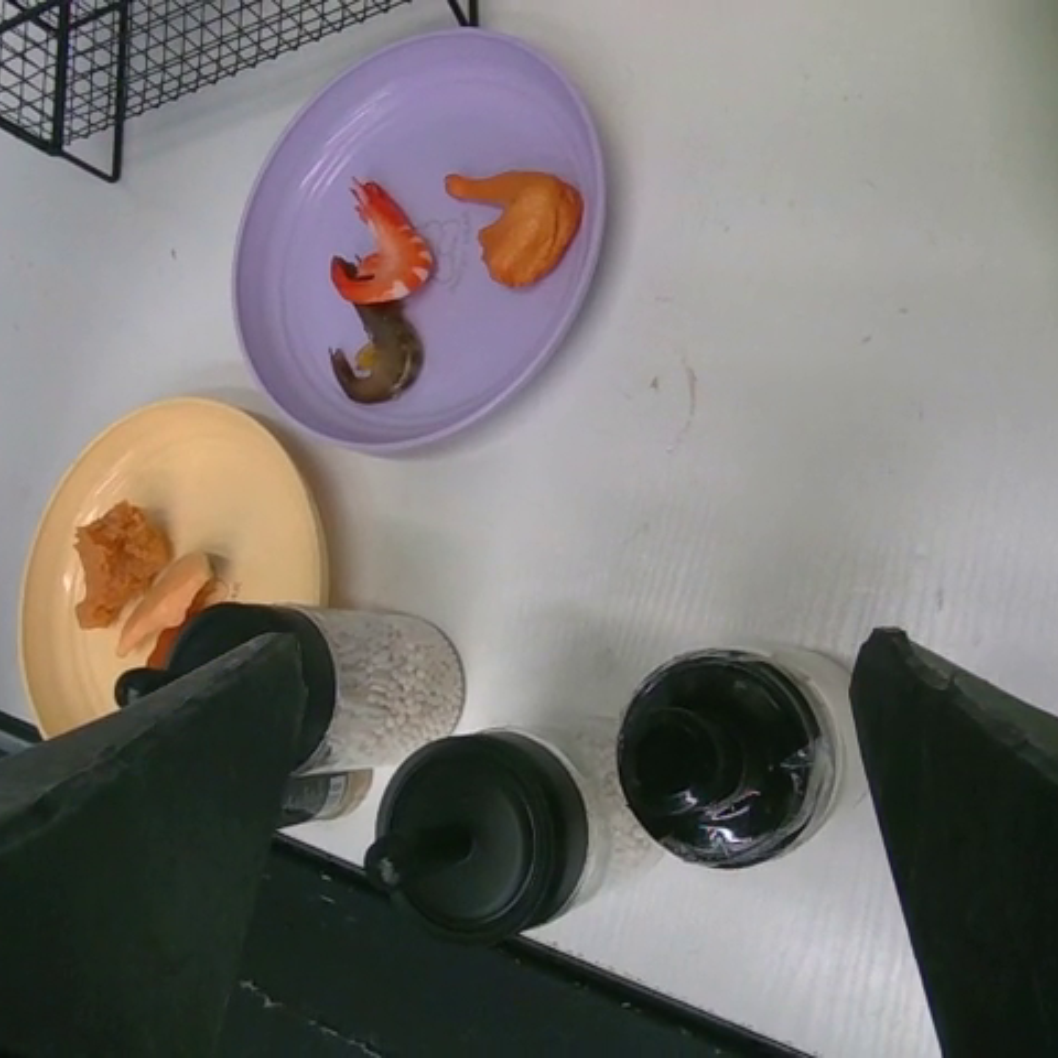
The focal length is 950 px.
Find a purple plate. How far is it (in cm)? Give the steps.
Position in the image: (457, 104)
Opposite edges: (267, 392), (572, 87)
Span in the image = sqrt((572 - 267)^2 + (392 - 87)^2) = 431 px
Actual span ≈ 19.6 cm
Depth = focal length * actual span / span in the image = 950 * 19.6 / 431 = 43.2 cm
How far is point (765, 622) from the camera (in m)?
0.363
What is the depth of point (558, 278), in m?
0.413
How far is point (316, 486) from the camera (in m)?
0.460
